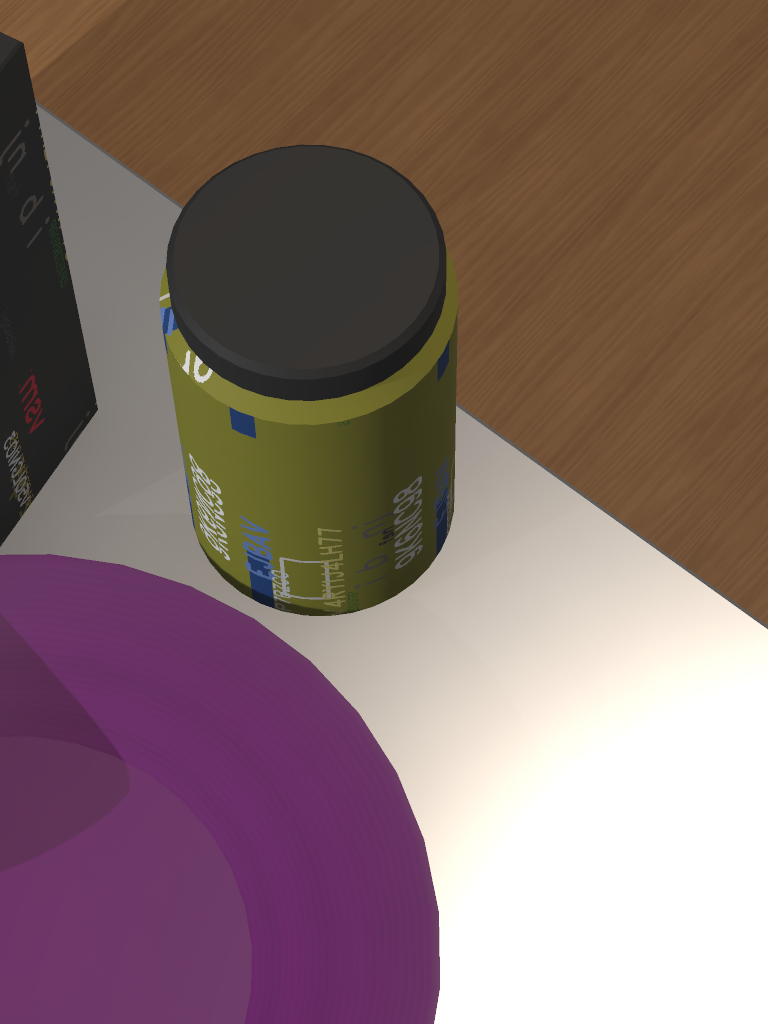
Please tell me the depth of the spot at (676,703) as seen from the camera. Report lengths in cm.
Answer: 84 centimeters
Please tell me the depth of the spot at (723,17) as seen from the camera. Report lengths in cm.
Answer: 184 centimeters
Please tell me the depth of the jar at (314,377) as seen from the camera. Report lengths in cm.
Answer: 73 centimeters
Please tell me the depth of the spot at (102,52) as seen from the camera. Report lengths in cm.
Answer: 183 centimeters
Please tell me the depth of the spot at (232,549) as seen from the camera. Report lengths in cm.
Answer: 83 centimeters
